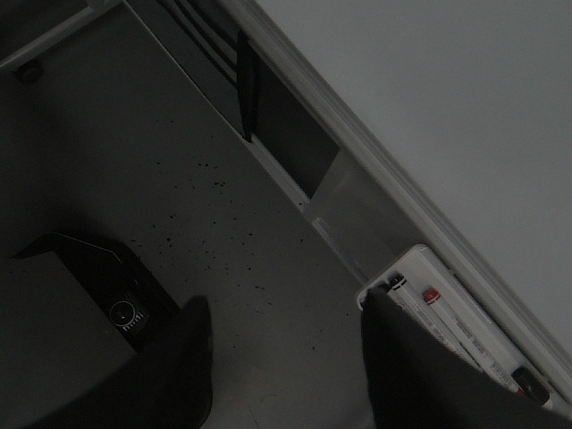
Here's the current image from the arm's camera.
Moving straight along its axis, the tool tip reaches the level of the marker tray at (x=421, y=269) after 25.8 centimetres.
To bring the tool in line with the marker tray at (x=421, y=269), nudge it right.
